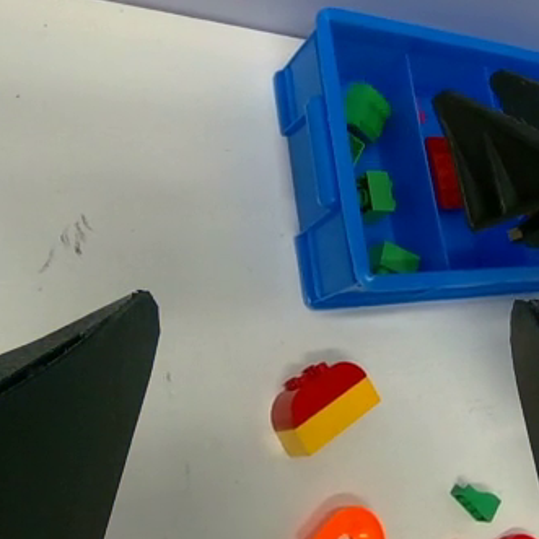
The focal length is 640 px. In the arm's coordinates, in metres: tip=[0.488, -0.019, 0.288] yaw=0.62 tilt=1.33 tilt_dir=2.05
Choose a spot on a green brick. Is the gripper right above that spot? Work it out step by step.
Green brick: at (481, 503)
Where the gripper would land: (111, 422)
Offset right in the image ≈ 0.266 m
Offset up in the image ≈ -0.039 m
Image right, in the arm's axes = (cos(yaw), sin(yaw)) = (cos(0.62), sin(0.62)) = (0.814, 0.581)
Image up, in the arm's axes = (-sin(yaw), cos(yaw)) = (-0.581, 0.814)
Move = offset right * image right + offset up * image up = 0.266 * (0.814, 0.581) + (-0.039) * (-0.581, 0.814) = (0.239, 0.123) m
New position = tip + move = (0.488, -0.019) + (0.239, 0.123) = (0.727, 0.104) m
Length of the move = sqrt(0.239^2 + 0.123^2) = 0.269 m
Lined up (within 0.02 m)? 0.269 >= 0.02, so no
